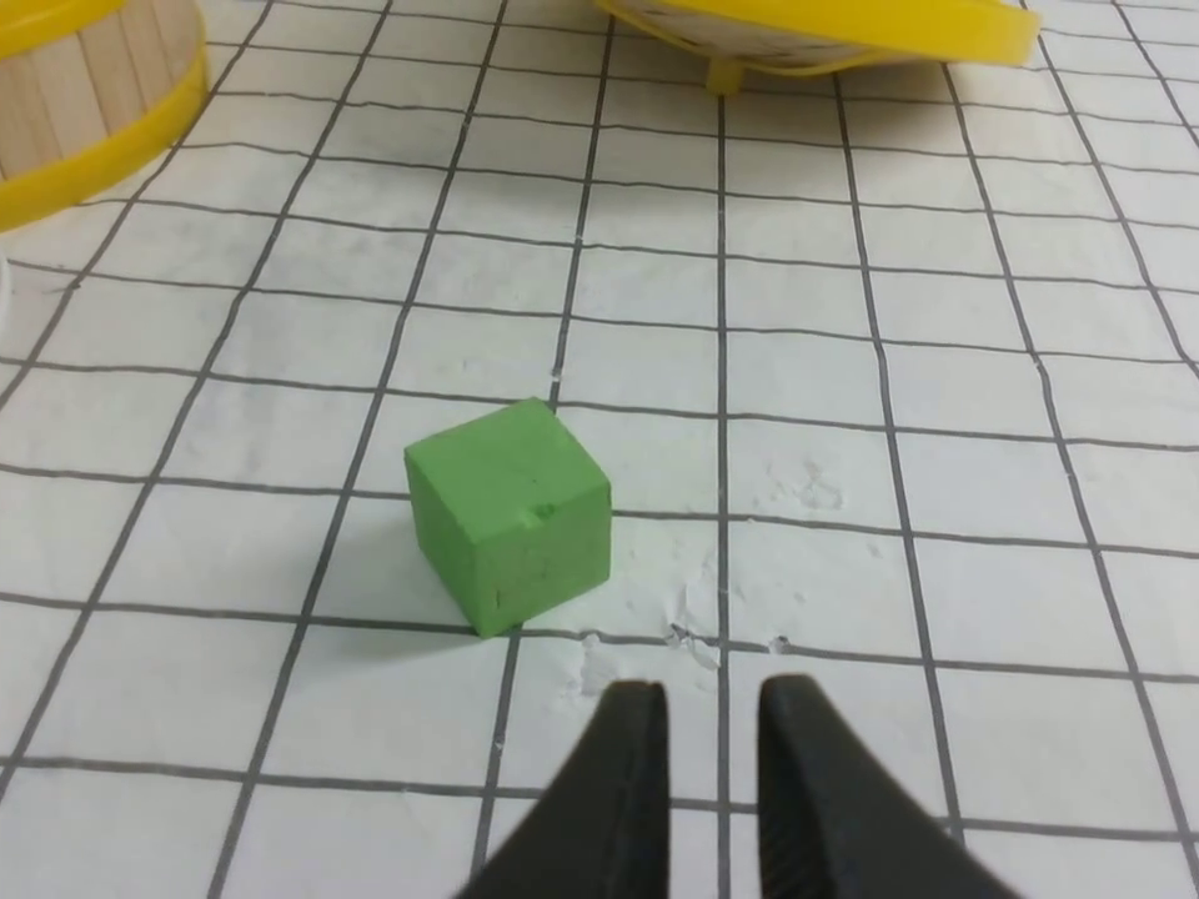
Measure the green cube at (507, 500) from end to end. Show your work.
Actual size ≈ 4.7 cm
Edge pixels: (469, 422), (558, 603)
Size in pixels = √((558 − 469)² + (603 − 422)²) = 202 px
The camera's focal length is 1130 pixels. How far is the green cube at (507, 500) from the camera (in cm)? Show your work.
Depth = focal length × actual size ÷ size in pixels = 1130 × 4.7 ÷ 202 = 26.3 cm
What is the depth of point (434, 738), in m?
0.241
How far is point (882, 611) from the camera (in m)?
0.272
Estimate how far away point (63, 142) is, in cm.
35.9
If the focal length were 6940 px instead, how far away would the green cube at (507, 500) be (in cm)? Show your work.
Depth = focal length × actual size ÷ size in pixels = 6940 × 4.7 ÷ 202 = 161.5 cm
